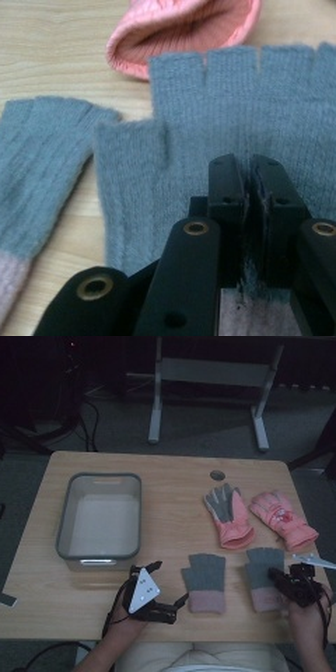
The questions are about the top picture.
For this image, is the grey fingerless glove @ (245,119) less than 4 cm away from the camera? no
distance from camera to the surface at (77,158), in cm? The camera is separated from the surface at (77,158) by 19.1 cm.
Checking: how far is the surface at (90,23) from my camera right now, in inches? The distance from the camera to the surface at (90,23) is 10.8 in.
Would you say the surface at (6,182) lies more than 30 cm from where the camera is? no
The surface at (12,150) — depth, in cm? The surface at (12,150) lies at roughly 21.2 cm from the camera.
